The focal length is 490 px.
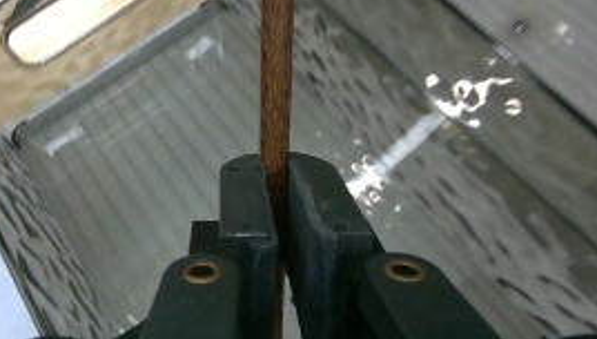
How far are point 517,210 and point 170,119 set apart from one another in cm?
17.1

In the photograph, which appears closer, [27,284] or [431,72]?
[27,284]

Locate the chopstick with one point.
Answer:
[275,16]

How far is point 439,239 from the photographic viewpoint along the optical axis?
233 mm

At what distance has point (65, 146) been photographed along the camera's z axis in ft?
0.827

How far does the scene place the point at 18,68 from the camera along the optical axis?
0.231m

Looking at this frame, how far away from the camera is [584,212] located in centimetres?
19.9

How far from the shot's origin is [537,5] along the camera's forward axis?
0.282m

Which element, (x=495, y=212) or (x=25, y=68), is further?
(x=25, y=68)

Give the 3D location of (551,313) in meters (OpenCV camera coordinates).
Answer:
(0.096, 0.055, 0.201)

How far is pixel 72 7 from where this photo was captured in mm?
228

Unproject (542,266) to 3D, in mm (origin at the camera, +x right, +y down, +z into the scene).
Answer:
(86, 35, 186)

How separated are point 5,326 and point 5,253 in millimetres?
91

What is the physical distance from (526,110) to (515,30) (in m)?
0.108

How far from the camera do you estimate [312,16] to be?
208 millimetres

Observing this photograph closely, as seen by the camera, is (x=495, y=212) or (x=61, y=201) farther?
(x=61, y=201)

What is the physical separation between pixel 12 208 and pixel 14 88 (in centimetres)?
8.8

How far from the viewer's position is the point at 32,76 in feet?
0.794
